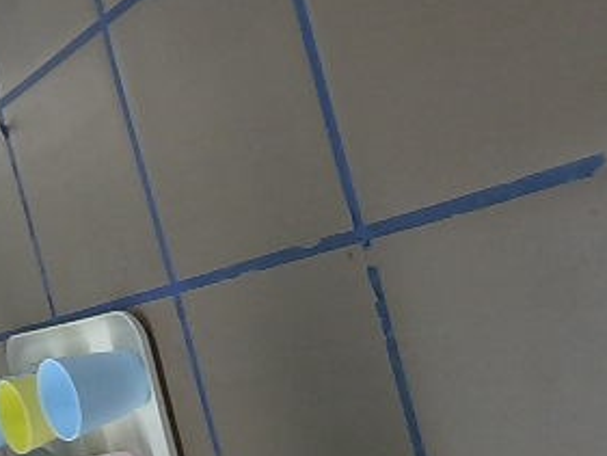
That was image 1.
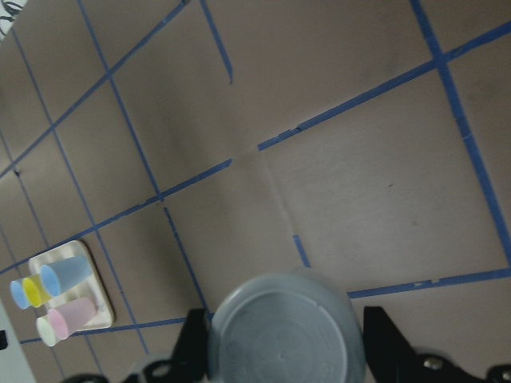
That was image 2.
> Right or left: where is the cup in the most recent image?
left
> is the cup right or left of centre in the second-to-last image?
left
